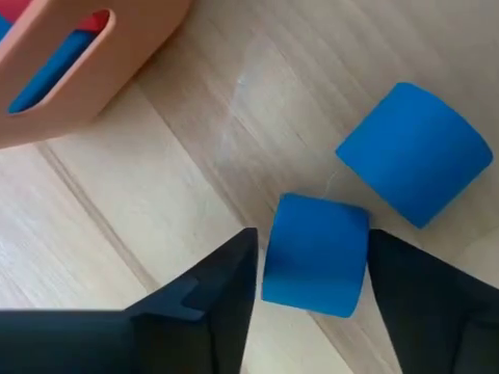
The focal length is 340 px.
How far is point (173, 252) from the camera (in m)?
0.127
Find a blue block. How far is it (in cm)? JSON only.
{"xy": [316, 255], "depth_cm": 10.0}
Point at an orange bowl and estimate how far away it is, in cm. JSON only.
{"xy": [46, 56], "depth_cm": 7.5}
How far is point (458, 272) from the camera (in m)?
0.074
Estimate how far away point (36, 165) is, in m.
0.129
